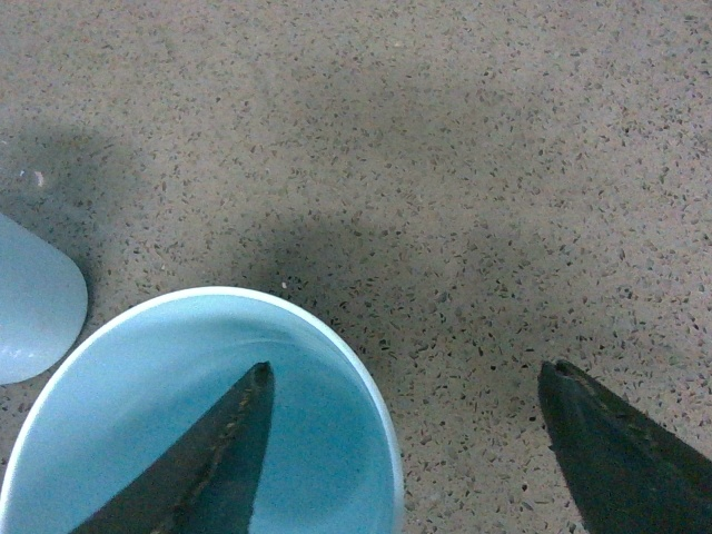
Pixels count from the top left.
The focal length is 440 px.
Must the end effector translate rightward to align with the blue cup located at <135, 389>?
no
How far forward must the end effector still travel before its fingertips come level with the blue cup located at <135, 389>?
Still 10 mm.
